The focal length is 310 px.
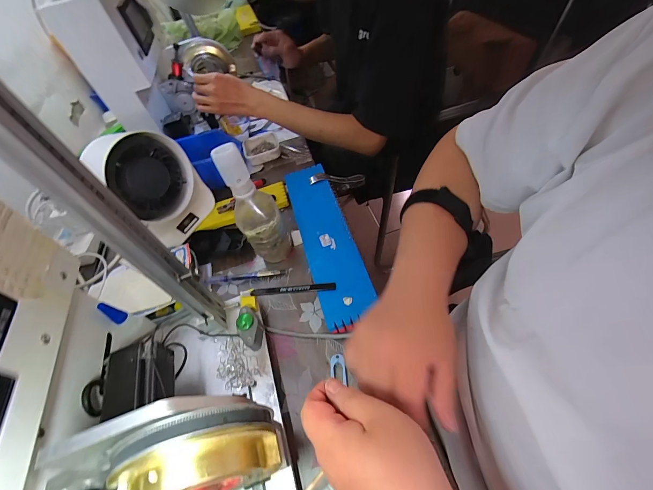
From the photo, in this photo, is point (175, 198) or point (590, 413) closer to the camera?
point (590, 413)

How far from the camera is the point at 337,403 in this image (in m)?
0.247

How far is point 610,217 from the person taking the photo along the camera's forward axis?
21.4 cm

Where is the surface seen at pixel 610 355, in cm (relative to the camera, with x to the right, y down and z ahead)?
(19.7, 7.7, 21.7)

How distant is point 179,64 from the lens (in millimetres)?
689

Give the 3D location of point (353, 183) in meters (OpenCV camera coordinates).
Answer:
(0.055, -0.127, 0.647)

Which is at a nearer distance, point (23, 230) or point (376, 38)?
point (23, 230)

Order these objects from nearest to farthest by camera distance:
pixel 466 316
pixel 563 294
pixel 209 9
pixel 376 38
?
pixel 563 294, pixel 466 316, pixel 376 38, pixel 209 9

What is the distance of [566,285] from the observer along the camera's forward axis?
0.247 m

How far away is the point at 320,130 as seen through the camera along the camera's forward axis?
61.2cm

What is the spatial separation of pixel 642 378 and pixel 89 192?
1.393 feet

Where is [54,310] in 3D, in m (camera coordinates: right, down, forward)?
(-0.248, 0.060, 0.286)

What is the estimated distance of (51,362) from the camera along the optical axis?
0.890 feet

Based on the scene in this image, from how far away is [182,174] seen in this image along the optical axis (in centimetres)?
58.8

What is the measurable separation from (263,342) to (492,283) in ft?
0.980

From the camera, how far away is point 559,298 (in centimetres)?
25.3

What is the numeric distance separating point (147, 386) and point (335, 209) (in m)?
0.374

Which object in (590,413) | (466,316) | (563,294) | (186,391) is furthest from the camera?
(186,391)

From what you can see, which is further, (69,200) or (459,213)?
(459,213)

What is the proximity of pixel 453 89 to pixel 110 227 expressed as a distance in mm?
972

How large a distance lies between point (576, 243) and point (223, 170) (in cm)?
37.0

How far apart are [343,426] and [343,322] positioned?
0.212 meters

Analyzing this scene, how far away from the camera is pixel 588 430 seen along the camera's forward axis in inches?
8.59
